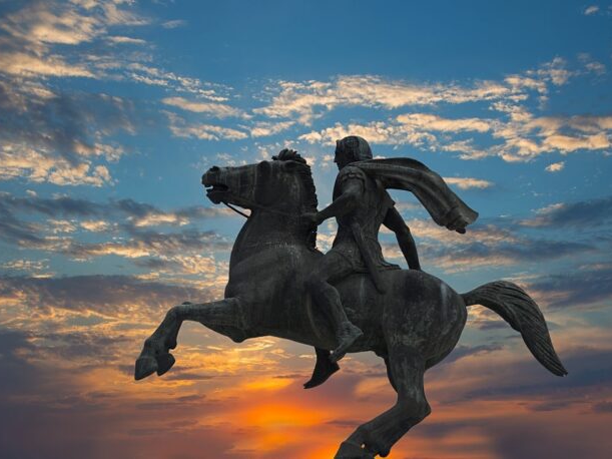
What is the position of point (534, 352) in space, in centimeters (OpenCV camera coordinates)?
(296, 159, 1104)

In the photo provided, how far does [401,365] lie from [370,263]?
4.31 ft

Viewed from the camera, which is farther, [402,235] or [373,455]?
[402,235]

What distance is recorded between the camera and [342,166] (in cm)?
1158

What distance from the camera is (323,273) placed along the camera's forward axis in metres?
10.5

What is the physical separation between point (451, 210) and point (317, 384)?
9.82 ft

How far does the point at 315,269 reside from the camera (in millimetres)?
10628

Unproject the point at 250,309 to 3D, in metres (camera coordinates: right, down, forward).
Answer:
(-0.69, 1.00, 10.61)

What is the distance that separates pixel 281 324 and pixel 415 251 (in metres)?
2.33

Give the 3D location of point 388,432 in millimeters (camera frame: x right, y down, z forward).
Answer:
(968, 2390, 10024)

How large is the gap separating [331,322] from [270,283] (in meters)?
0.93

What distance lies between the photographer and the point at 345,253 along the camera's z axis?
10728 mm

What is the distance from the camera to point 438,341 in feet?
34.3

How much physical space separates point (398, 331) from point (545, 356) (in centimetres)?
210

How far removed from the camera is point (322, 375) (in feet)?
38.1

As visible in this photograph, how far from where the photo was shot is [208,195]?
36.9ft

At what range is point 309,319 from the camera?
10.6 meters

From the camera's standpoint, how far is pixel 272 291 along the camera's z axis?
35.0 ft

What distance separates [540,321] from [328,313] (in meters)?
2.89
